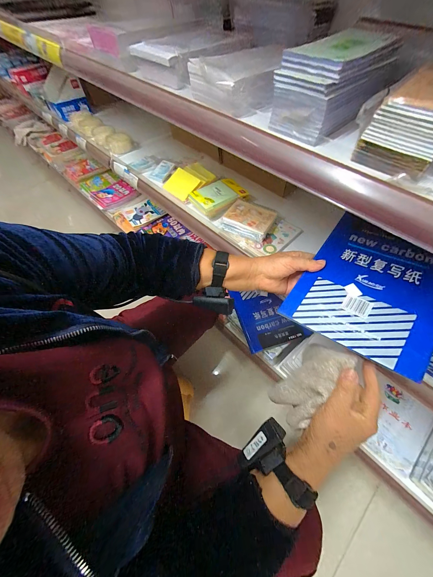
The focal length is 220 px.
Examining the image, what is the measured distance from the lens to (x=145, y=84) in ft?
1.43

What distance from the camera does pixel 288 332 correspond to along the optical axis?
2.043 feet

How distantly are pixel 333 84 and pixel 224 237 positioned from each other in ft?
1.11

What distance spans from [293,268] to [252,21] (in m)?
0.53

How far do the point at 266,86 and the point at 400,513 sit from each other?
45.60 inches

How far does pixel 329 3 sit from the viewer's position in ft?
1.40

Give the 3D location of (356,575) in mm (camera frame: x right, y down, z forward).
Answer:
(467, 959, 631)

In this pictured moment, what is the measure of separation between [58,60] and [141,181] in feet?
1.08

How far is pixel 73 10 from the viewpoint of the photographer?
0.82 m

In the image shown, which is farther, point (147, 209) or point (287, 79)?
point (147, 209)

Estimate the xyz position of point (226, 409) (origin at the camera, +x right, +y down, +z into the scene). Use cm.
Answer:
(4.1, 45.2, 76.7)

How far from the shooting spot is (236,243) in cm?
54.2

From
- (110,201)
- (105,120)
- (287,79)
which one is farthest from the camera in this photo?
(110,201)

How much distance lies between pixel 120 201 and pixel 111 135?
333 millimetres

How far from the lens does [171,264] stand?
35.9cm

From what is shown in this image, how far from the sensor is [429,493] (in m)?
0.46

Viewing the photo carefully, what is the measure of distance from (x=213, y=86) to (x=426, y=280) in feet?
1.38

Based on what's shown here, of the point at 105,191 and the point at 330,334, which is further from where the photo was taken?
the point at 105,191

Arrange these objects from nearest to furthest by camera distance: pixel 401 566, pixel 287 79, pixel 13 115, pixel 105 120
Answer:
pixel 287 79
pixel 401 566
pixel 105 120
pixel 13 115

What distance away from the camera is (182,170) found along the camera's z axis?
2.175 feet

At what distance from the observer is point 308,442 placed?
253 millimetres

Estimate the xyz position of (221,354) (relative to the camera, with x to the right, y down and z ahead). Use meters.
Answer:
(0.022, 0.277, 0.873)

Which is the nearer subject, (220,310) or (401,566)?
(220,310)
